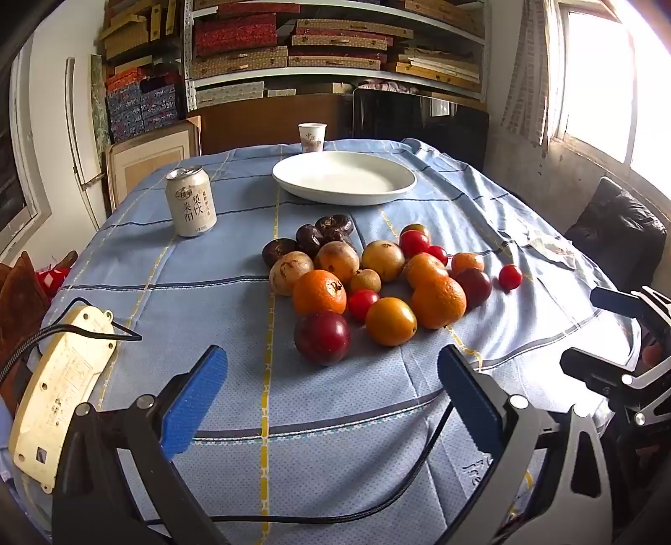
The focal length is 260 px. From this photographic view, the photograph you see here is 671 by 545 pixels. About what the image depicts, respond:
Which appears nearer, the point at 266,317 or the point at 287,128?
the point at 266,317

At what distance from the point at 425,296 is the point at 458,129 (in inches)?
64.94

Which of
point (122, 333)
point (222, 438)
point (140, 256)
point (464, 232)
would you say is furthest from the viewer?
point (464, 232)

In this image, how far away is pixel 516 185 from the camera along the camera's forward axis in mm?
1313

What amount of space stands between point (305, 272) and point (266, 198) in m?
0.24

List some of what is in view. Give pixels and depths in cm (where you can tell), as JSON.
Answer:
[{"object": "white plate", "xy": [344, 175], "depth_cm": 48.5}, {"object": "drink can", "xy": [191, 201], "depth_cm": 28.9}, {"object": "paper cup", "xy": [311, 136], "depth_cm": 58.5}, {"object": "white power strip", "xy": [58, 389]}, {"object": "red plum", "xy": [321, 337], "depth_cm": 16.6}]

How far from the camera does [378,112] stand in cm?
121.1

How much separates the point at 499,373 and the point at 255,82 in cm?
160.2

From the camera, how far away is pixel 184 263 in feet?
0.91

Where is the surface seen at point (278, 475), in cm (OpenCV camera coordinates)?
(-3.0, 11.3, 11.1)

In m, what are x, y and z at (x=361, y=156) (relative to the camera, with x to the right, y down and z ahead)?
(0.065, -0.266, 0.526)

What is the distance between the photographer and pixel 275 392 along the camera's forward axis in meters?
0.16

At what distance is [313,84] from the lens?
3.991 feet

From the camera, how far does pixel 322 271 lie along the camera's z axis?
0.21 m

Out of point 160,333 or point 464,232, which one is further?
point 464,232

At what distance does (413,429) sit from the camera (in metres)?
0.13

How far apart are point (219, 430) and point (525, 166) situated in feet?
6.13

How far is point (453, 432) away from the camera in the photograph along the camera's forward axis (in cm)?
12.6
